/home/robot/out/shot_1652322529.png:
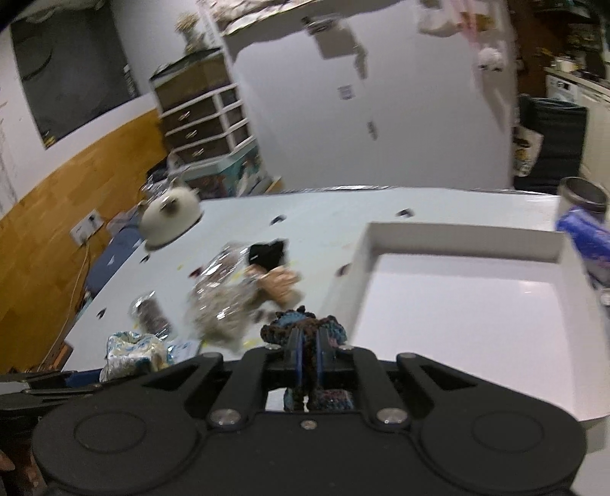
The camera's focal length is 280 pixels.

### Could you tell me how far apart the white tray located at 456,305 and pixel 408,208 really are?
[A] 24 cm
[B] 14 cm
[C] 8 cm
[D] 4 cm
A

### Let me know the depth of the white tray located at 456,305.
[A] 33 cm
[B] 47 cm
A

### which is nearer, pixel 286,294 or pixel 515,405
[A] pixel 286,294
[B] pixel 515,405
B

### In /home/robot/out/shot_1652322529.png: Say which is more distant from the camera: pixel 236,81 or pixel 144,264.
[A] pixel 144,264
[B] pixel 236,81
B

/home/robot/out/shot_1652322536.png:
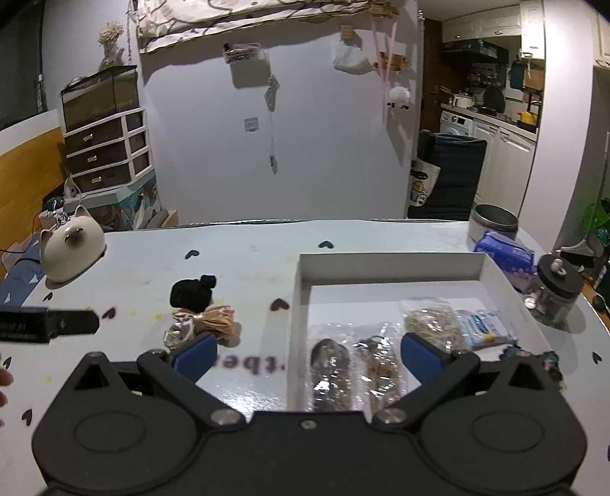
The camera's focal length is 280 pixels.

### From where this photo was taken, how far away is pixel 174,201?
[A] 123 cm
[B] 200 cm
A

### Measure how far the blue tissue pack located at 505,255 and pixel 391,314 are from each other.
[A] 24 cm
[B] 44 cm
A

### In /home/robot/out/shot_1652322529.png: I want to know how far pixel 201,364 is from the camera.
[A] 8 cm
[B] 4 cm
A

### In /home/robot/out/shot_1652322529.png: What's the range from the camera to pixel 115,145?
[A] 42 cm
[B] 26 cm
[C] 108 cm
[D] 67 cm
C

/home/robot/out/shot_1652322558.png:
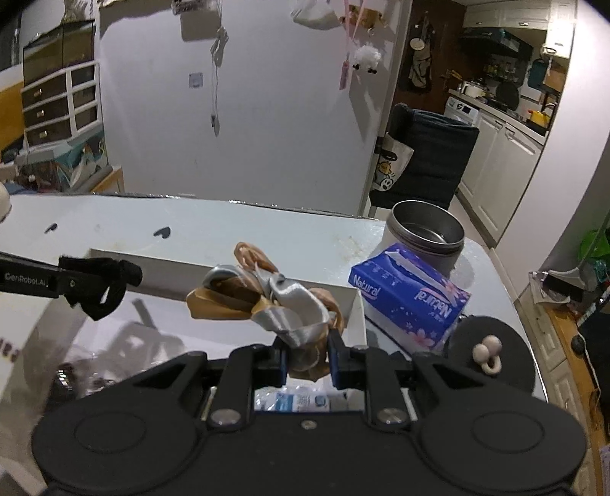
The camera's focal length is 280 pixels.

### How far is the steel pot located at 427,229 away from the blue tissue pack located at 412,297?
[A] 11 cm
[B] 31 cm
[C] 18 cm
C

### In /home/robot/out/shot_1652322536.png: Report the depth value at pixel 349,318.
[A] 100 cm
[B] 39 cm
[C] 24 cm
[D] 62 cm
B

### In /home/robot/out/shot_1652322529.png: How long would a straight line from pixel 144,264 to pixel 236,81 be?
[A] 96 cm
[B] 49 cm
A

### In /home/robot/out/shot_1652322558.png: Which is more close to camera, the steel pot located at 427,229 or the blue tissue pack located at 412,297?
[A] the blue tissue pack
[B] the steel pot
A

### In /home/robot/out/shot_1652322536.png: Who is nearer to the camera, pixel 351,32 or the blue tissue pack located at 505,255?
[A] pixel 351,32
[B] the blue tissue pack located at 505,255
B

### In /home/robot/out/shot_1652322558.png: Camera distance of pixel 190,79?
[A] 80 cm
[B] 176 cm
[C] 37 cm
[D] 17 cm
A

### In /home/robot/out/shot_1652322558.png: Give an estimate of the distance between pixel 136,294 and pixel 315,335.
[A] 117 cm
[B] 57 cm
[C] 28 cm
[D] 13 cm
C

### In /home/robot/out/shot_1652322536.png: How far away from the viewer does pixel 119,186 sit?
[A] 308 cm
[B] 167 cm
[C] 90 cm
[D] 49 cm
C

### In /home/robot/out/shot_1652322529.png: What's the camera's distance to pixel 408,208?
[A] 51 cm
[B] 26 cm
A

